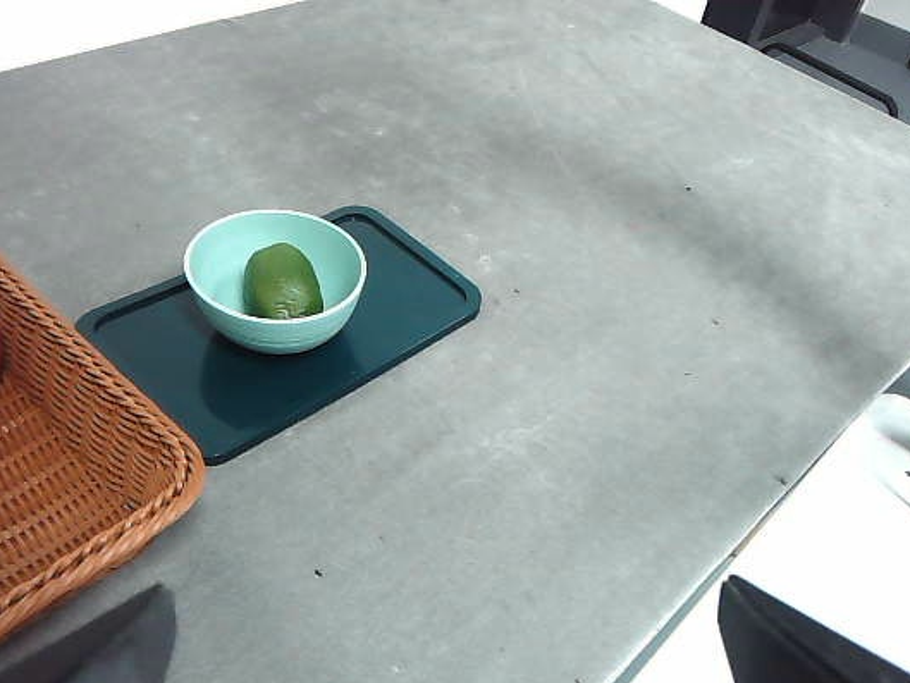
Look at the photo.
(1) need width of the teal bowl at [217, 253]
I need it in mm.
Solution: About 117 mm
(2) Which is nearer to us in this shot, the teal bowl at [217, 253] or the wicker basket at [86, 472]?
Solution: The wicker basket
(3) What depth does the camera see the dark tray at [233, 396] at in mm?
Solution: About 526 mm
